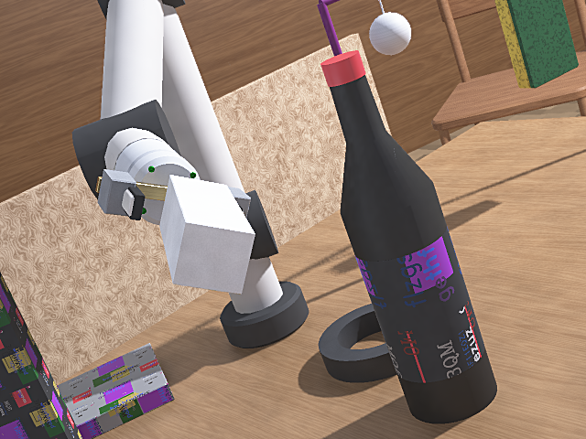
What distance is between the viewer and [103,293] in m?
1.351

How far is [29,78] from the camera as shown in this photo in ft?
10.768

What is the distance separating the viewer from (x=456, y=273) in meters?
0.686

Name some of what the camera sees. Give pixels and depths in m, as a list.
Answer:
- box [116, 392]: 0.929 m
- bottle [407, 260]: 0.662 m

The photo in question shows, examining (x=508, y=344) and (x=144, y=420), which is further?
(x=144, y=420)

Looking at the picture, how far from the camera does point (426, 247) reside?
0.663 meters

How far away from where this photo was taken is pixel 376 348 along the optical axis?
81.4cm

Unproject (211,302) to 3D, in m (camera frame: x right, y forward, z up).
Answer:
(-0.104, 1.135, -0.107)

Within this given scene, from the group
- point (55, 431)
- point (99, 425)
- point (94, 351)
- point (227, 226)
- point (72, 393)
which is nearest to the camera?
point (227, 226)

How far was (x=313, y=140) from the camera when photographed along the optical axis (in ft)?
5.169

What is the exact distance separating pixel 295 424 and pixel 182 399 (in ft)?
0.554

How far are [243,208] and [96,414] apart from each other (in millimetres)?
341

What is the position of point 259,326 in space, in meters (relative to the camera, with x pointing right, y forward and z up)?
(-0.036, 0.948, -0.116)

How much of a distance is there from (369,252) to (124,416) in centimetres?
37.1

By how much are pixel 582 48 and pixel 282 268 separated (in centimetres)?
340.6

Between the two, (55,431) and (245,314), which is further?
(245,314)

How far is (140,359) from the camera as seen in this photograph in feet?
3.244

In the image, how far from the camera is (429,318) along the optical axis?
26.68 inches
